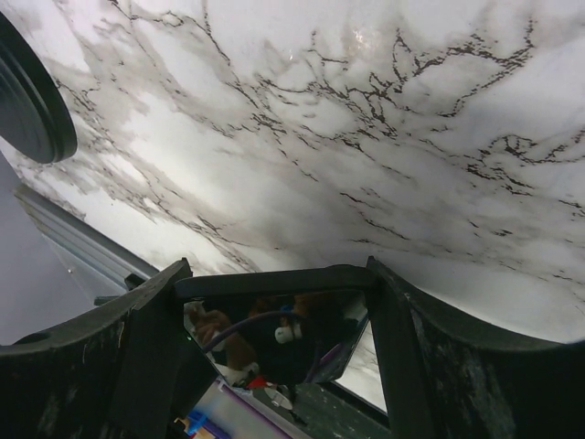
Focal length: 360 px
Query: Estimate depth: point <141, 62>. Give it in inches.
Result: Its depth is about 5.9 in.
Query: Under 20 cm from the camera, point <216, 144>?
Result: Yes.
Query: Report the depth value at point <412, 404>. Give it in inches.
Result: Somewhere near 3.6 in.
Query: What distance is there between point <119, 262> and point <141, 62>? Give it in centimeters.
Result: Around 25.6 cm.
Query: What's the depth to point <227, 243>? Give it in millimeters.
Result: Looks like 208 mm.
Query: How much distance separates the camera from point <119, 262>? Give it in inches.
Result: 14.0 in from the camera.
